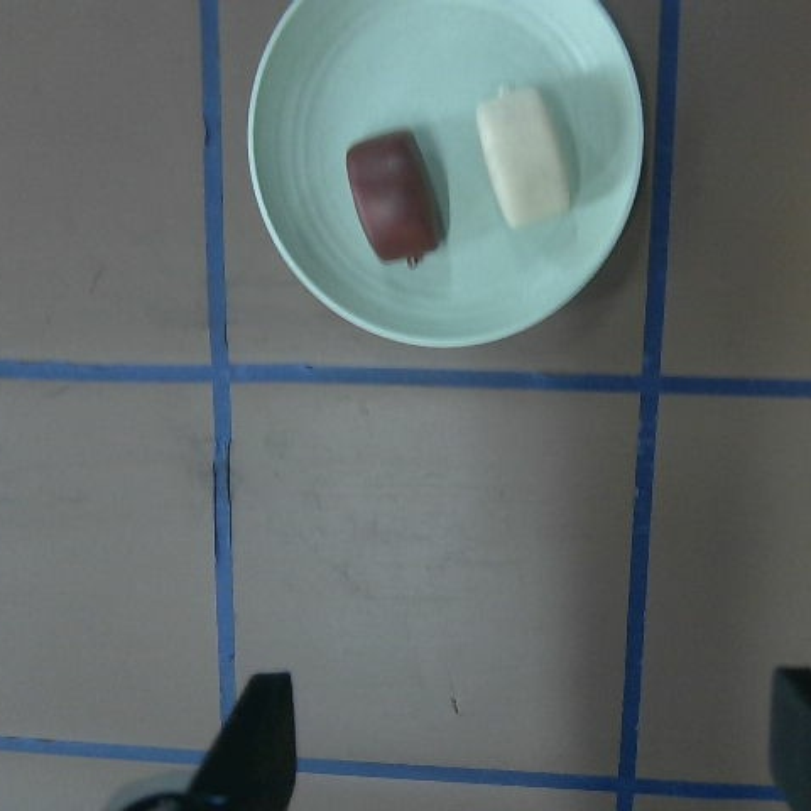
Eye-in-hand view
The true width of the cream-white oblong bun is 40 millimetres.
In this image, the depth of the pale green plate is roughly 408 millimetres.
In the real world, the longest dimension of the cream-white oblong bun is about 67 millimetres.
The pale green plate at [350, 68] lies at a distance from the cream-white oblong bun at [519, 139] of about 100 millimetres.
